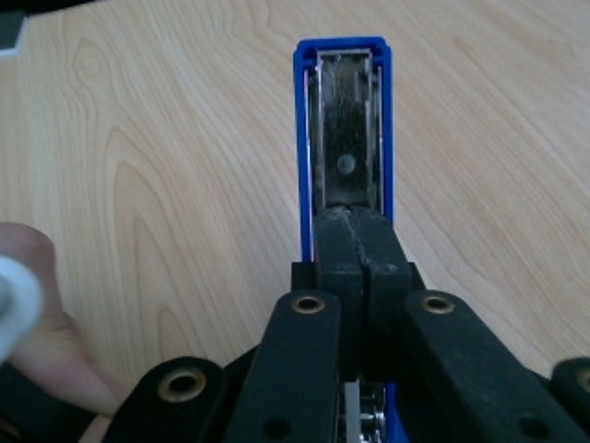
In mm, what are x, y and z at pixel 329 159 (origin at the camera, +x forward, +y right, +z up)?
(110, 10, 17)

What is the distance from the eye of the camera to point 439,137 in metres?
0.212

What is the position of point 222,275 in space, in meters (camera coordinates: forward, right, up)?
(0.177, -0.031, -0.024)

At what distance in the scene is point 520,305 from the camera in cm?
15.9

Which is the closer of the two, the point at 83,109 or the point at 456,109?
the point at 456,109

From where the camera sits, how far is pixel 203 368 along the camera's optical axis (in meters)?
0.061

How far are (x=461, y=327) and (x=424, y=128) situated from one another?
17.1cm

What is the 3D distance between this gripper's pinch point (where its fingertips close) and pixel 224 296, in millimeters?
78

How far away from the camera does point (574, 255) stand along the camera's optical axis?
169 mm

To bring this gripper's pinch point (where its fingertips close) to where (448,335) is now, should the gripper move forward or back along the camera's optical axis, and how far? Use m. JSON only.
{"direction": "back", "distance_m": 0.048}

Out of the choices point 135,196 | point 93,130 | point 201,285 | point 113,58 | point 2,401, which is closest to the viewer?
point 2,401

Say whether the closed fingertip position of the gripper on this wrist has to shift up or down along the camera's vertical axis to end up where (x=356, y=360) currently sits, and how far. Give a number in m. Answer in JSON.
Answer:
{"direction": "down", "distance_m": 0.020}

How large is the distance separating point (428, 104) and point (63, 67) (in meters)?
0.234

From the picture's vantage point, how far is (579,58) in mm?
241

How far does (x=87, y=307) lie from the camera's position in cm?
17.3

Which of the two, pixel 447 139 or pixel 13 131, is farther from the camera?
pixel 13 131

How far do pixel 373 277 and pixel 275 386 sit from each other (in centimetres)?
3.1

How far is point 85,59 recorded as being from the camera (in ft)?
0.890

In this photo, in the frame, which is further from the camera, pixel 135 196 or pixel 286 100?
pixel 286 100

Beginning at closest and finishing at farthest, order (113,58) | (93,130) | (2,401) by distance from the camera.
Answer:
(2,401), (93,130), (113,58)

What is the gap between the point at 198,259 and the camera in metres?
0.182

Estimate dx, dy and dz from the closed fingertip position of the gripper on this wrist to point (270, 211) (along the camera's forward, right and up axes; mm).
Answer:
(82, -26, 13)

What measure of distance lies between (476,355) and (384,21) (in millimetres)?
270

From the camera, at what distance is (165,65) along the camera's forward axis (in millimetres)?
262

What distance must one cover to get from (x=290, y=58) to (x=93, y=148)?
130mm

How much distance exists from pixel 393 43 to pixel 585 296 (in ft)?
0.614

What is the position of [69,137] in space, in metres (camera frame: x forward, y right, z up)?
(0.231, -0.127, 0.047)
